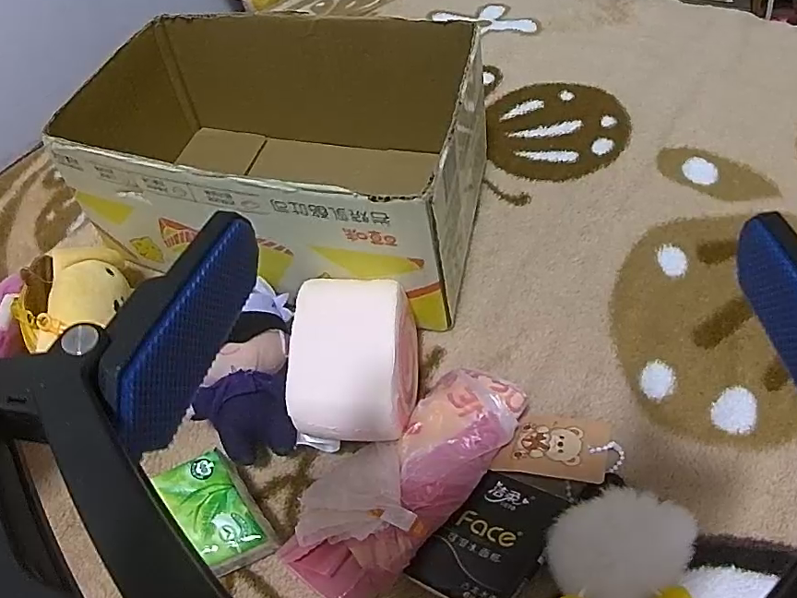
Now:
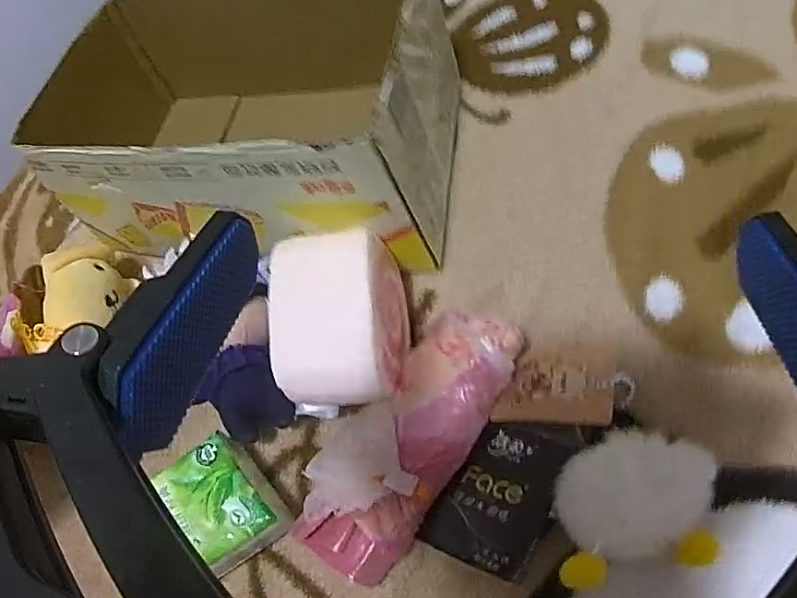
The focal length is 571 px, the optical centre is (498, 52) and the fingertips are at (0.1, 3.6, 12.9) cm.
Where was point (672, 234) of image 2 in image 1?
[671, 324]
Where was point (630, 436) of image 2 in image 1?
[624, 492]
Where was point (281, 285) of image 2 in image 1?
[306, 323]
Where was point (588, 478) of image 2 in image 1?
[582, 527]
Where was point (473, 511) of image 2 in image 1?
[465, 552]
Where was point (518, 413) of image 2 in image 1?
[517, 467]
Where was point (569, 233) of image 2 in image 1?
[576, 312]
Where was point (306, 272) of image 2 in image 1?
[333, 314]
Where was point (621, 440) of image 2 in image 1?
[616, 495]
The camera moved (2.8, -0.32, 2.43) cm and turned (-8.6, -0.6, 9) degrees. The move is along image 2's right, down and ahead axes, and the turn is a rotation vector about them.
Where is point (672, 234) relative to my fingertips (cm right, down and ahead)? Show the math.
In image 1: (671, 324)
Lens distortion: too large to triangulate
Depth by eye ~ 27.0 cm
Right of the camera ~ 8.9 cm
Down from the camera ~ 9.3 cm
Offset = (right, down, depth) - fingertips = (8.9, 9.3, 27.0) - (0.1, 3.6, 12.9) = (8.8, 5.7, 14.1) cm
Between the fingers? no
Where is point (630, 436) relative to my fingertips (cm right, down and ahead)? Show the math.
In image 1: (624, 492)
Lens distortion: too large to triangulate
Depth by eye ~ 16.8 cm
Right of the camera ~ 4.8 cm
Down from the camera ~ 13.9 cm
Offset = (right, down, depth) - fingertips = (4.8, 13.9, 16.8) - (0.1, 3.6, 12.9) = (4.7, 10.3, 3.9) cm
Between the fingers? no
